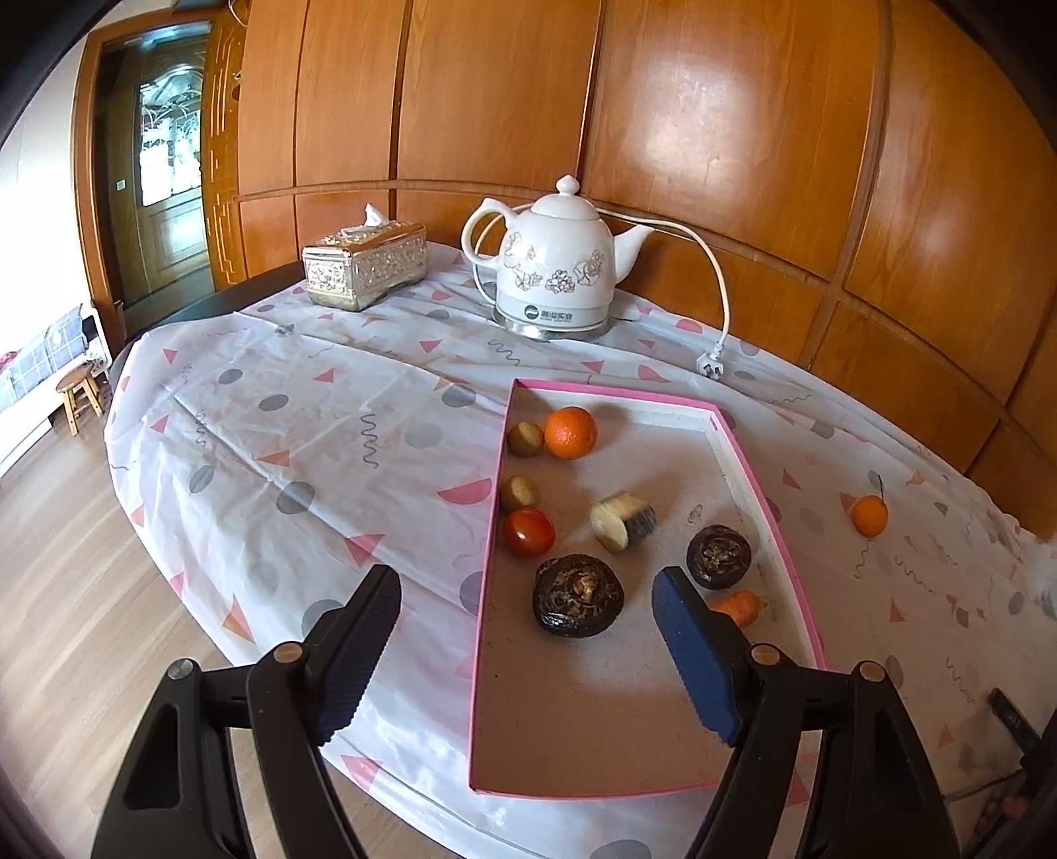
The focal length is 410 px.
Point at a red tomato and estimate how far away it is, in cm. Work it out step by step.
Location: (526, 529)
Edge pixels: (517, 510), (539, 554)
Span in the image = √((539 - 517)² + (554 - 510)²) = 49 px
Physical span ≈ 2.8 cm
Distance = focal length × physical span / span in the image = 410 × 2.8 / 49 = 23.4 cm
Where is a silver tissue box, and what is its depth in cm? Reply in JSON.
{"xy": [357, 263], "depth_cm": 46.0}
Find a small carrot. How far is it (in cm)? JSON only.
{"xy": [743, 606], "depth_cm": 19.4}
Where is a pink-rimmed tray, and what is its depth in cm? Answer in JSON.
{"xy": [596, 717], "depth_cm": 16.5}
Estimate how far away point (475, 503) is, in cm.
26.5
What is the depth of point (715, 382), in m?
0.383
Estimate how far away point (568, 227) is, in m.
0.395
